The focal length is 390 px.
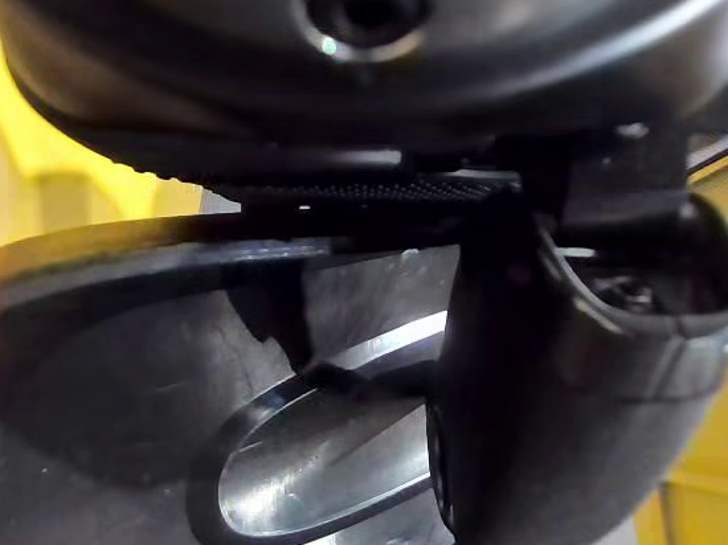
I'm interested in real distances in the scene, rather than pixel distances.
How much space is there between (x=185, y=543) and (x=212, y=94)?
11.1cm

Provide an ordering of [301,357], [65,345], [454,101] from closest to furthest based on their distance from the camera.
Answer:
[454,101] → [65,345] → [301,357]

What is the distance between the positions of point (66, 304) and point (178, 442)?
4.1 centimetres

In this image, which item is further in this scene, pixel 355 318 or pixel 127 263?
pixel 355 318

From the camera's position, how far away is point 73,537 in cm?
8.7

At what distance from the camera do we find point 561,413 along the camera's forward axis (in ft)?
0.213

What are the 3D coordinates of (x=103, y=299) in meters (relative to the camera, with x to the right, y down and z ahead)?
(-0.046, 0.005, 0.070)

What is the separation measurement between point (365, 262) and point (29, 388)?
0.225 feet

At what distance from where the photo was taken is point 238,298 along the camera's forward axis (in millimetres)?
82

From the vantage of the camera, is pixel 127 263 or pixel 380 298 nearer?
pixel 127 263

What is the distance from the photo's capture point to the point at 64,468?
79mm

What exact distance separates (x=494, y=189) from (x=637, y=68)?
29mm

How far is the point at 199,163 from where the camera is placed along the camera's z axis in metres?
0.062

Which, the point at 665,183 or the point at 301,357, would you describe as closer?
the point at 665,183

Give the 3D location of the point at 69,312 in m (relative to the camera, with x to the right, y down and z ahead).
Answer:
(-0.050, 0.007, 0.068)

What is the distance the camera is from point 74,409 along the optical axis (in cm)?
7.5

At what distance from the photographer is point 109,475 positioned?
0.085 m

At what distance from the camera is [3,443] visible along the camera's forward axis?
72 mm

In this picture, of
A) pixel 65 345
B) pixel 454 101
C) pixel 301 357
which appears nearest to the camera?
pixel 454 101

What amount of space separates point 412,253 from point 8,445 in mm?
90

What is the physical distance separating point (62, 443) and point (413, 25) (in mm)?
95

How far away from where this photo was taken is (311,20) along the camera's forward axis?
0.145 feet

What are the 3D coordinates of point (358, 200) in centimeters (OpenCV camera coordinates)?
(-0.1, -1.4, 7.7)
